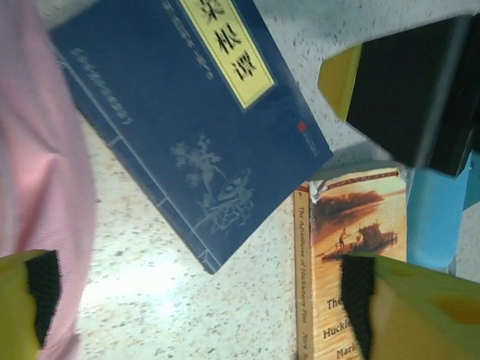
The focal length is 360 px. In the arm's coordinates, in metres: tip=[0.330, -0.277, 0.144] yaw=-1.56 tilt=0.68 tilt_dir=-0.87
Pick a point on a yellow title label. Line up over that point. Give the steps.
Yellow title label: at (224, 34)
Where the gripper would land: (76, 185)
Offset right in the picture ≈ 0.089 m
Offset up in the picture ≈ 0.092 m
Picture right, in the arm's axes = (cos(yaw), sin(yaw)) = (cos(-1.56), sin(-1.56)) = (0.011, -1.000)
Picture up, in the arm's axes = (-sin(yaw), cos(yaw)) = (1.000, 0.011)
Move = offset right × picture right + offset up × picture up = 0.089 × (0.011, -1.000) + 0.092 × (1.000, 0.011) = (0.093, -0.088) m
New position = tip + move = (0.330, -0.277) + (0.093, -0.088) = (0.423, -0.365) m
Length of the move = √(0.093² + (-0.088)²) = 0.128 m
Lined up already (within 0.02 m)? 0.128 ≥ 0.02, so no
